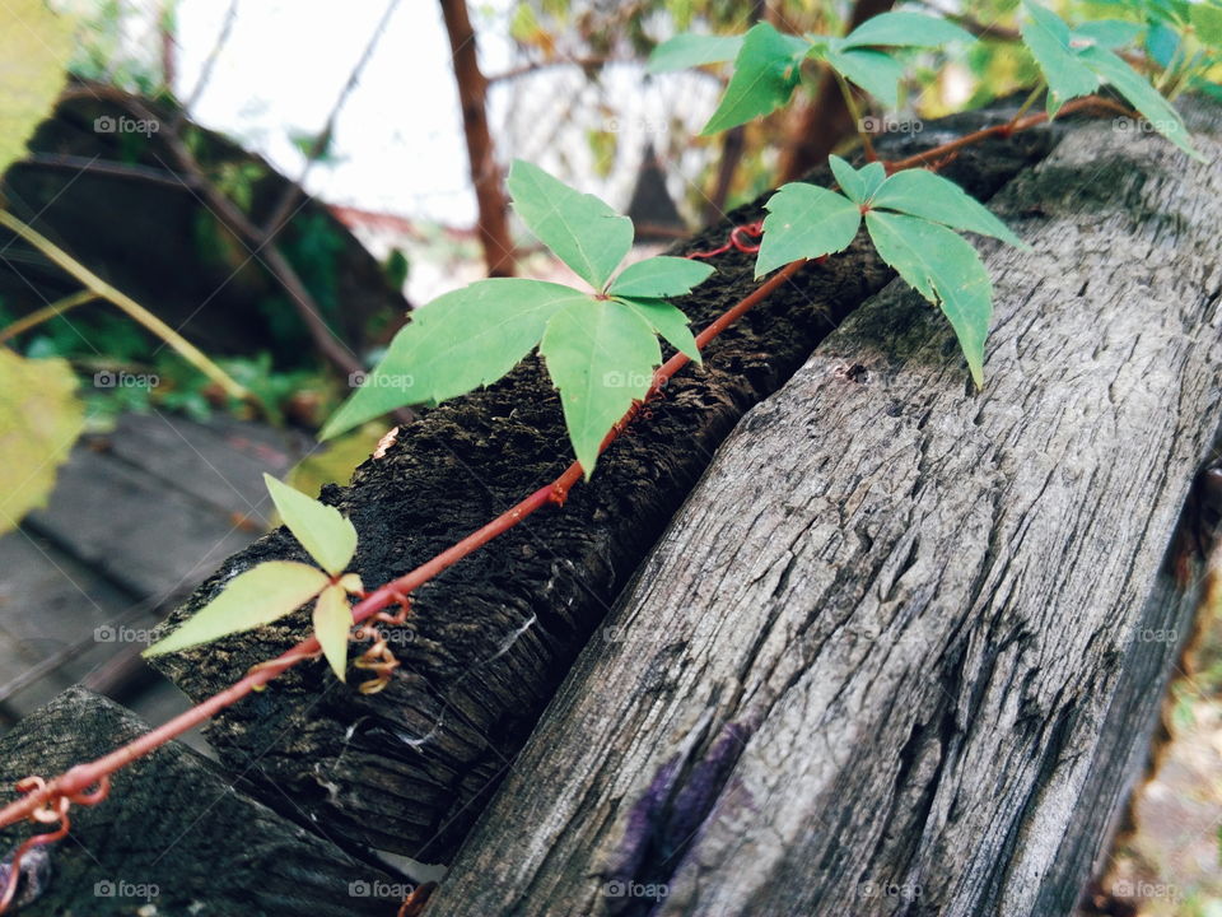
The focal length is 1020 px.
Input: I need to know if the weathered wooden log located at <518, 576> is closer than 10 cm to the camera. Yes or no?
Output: No
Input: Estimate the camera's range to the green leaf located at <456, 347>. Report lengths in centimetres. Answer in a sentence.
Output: In camera coordinates, the green leaf located at <456, 347> has a depth of 27.4 cm.
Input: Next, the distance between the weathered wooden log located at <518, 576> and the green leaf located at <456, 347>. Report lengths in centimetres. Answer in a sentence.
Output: The vector from the weathered wooden log located at <518, 576> to the green leaf located at <456, 347> has a length of 6.6 cm.
